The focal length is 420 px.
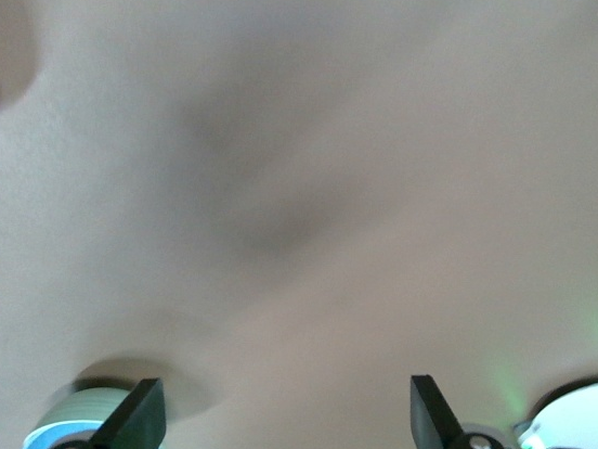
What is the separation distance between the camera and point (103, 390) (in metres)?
0.436

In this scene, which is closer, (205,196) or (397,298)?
(205,196)

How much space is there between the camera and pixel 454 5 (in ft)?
0.795

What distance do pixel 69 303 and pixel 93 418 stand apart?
0.371 feet

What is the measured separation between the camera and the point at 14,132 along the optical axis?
284 mm

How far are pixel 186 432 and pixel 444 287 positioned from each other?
1.197ft

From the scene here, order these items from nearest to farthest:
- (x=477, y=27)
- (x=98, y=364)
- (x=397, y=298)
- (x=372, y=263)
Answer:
(x=477, y=27) → (x=372, y=263) → (x=397, y=298) → (x=98, y=364)

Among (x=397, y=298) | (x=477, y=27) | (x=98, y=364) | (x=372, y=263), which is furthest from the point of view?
(x=98, y=364)

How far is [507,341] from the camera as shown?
437 mm

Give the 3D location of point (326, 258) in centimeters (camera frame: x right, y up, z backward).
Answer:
(2.4, -2.9, -35.8)

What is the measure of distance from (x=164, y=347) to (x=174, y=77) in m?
0.272

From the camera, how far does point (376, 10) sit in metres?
0.244

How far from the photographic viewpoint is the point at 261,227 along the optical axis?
0.337 m

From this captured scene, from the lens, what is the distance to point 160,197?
0.318 meters

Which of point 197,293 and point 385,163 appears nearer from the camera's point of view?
point 385,163

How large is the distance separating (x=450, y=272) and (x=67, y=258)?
1.076ft

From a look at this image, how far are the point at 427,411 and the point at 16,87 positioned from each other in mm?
294

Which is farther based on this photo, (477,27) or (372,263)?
(372,263)

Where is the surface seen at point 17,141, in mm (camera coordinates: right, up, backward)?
(-189, 56, -288)

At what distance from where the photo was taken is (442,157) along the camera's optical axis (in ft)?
0.993

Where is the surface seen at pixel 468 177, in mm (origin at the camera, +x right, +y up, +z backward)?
(129, 36, -314)

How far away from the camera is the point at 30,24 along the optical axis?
24.6 cm

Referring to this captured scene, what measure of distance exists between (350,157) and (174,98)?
125mm
